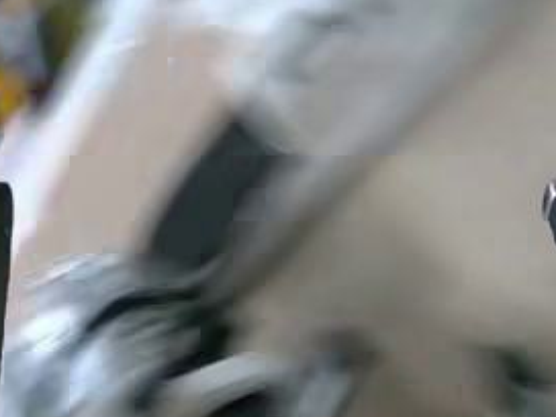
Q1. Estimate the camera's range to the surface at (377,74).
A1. 14.0 inches from the camera.

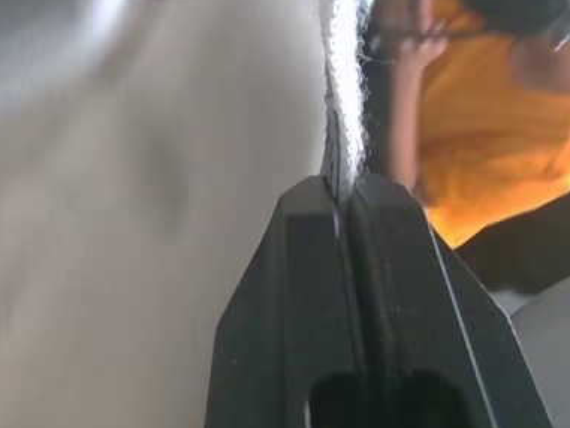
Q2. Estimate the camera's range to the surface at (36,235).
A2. 4.5 inches from the camera.

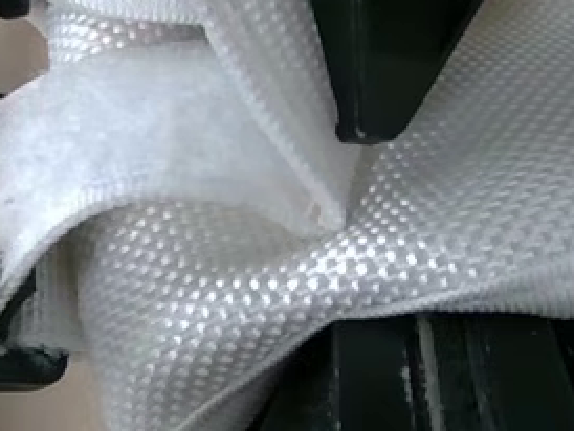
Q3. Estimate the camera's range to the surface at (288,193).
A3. 2.9 inches from the camera.

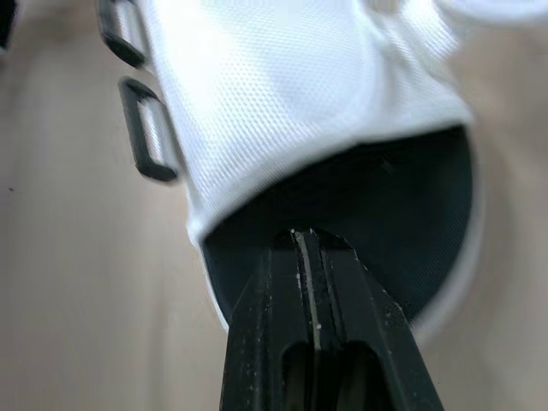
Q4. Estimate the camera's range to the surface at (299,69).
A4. 3.4 inches from the camera.

